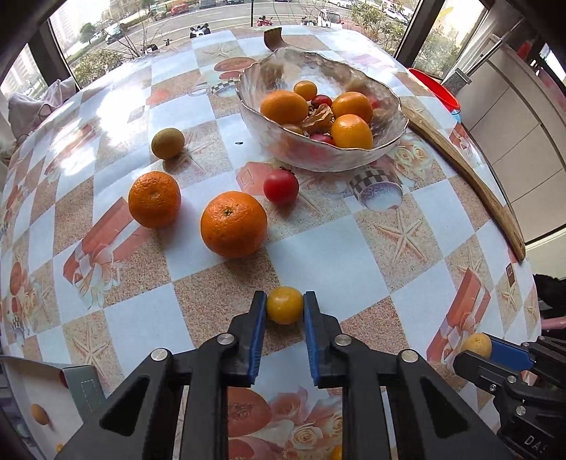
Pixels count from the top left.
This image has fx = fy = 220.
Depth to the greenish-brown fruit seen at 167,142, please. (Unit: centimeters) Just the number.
13.7
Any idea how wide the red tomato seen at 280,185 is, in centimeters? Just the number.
2.3
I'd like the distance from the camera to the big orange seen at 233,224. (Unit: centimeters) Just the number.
10.9
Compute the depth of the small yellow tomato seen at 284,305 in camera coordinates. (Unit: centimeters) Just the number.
11.0
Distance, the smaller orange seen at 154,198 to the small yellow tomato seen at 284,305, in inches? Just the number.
3.9
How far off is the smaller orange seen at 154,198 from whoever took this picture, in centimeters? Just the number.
11.3
